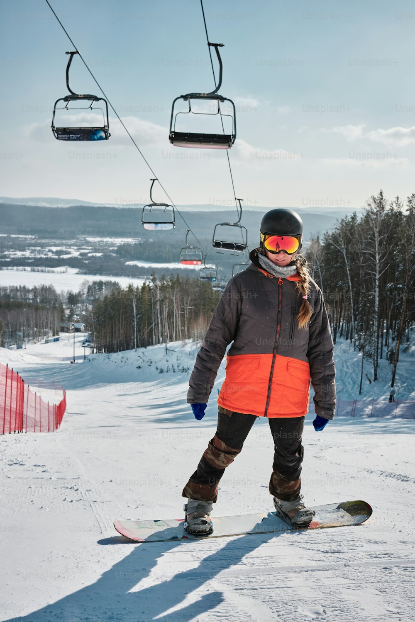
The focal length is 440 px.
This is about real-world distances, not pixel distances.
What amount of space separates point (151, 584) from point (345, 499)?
1.80m

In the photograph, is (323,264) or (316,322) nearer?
(316,322)

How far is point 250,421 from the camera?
2.52 meters

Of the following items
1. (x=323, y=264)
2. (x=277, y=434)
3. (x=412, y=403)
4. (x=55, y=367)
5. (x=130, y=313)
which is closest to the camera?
(x=277, y=434)

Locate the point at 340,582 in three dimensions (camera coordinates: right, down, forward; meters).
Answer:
(0.57, 1.17, 1.88)

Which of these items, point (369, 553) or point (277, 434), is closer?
point (369, 553)

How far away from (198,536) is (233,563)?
15.5 inches

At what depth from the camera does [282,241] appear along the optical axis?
8.20 feet

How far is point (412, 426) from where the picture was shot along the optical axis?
10.6 metres

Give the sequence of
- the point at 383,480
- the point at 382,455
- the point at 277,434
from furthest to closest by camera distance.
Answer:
the point at 382,455, the point at 383,480, the point at 277,434

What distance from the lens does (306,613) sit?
5.45ft

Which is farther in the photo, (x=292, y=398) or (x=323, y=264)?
(x=323, y=264)

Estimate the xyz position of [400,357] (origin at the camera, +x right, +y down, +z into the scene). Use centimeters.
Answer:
(1132, 274, 2553)

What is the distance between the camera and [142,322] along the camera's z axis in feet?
180

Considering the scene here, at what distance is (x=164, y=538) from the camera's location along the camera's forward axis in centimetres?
240

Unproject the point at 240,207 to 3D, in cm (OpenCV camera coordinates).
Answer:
(73, -229, 965)

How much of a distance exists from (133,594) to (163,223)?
6.70 meters

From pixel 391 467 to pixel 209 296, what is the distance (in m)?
49.2

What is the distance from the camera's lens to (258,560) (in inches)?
83.4

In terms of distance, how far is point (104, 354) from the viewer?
4481 centimetres

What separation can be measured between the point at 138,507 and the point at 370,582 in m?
1.68

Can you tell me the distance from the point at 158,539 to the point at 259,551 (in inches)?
22.0

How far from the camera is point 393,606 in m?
1.69
